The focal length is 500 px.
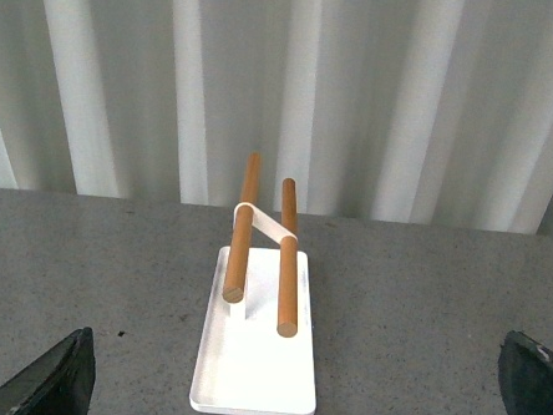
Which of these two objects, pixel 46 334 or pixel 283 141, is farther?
pixel 283 141

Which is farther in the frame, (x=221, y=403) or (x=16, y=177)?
(x=16, y=177)

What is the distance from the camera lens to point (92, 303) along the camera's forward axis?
515 millimetres

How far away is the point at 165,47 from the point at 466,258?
47.2 cm

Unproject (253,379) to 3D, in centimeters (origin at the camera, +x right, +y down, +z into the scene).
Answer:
(-2.1, 15.4, 43.6)

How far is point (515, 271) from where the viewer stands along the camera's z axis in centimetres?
63.6

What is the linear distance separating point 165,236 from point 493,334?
1.333 ft

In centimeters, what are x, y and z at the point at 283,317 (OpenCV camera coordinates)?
(0.5, 7.9, 35.2)

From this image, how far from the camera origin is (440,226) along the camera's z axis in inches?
28.99

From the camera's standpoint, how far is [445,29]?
23.17 inches

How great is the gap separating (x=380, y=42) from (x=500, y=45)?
0.141 meters

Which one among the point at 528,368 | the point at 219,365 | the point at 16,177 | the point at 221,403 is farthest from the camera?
the point at 16,177

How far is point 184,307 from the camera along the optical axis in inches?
20.54

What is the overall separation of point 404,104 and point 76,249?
0.450m

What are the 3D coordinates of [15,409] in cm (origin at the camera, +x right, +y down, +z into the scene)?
(-3.9, 3.0, 6.9)

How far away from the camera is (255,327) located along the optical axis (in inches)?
19.62

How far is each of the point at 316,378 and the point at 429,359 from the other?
117 millimetres

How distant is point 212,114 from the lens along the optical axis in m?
0.651

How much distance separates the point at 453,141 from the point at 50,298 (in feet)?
1.747

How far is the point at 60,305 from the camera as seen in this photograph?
1.666 ft

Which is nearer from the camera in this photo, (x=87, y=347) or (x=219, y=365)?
(x=87, y=347)

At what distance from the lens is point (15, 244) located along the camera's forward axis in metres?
0.607

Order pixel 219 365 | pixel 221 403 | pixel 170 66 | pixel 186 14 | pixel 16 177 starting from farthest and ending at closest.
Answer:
1. pixel 16 177
2. pixel 170 66
3. pixel 186 14
4. pixel 219 365
5. pixel 221 403
